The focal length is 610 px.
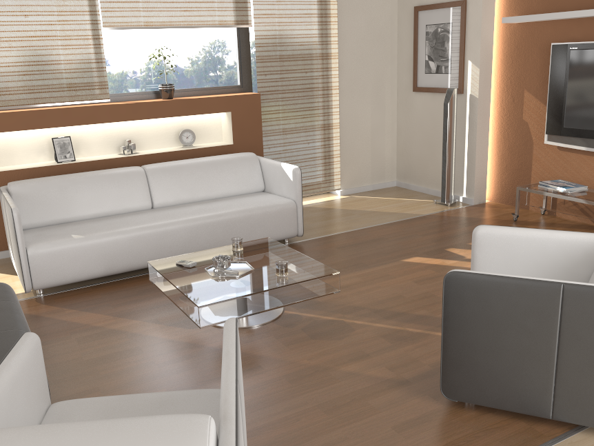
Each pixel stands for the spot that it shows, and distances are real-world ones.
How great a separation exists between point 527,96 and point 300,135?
225 centimetres

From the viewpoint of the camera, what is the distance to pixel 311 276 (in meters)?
3.58

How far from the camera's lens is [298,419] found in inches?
107

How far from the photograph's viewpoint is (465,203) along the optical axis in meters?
6.34

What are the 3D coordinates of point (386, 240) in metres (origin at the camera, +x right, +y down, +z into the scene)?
(0.76, 0.15, 5.20)

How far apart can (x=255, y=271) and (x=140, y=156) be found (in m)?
2.38

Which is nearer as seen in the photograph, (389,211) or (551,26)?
(551,26)

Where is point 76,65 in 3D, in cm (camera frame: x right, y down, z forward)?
(-188, -134, 520)

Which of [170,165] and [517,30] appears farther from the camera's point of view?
[517,30]

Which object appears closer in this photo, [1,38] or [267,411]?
[267,411]

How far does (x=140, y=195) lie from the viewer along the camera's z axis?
16.4 feet

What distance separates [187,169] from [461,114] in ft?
9.39

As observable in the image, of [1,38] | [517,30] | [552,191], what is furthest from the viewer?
[517,30]

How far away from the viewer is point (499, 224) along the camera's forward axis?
556 centimetres

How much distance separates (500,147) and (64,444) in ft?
18.2

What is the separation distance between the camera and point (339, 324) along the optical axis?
3.64m

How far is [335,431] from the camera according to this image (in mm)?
2613

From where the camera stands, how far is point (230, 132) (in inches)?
237

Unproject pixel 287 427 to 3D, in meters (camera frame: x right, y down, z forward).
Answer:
(-0.04, 0.89, 2.65)

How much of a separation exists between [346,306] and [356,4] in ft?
12.7

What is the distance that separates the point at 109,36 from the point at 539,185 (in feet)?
13.4

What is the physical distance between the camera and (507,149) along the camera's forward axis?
6.10 metres

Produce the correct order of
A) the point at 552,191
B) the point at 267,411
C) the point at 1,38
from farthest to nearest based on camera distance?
the point at 552,191 → the point at 1,38 → the point at 267,411
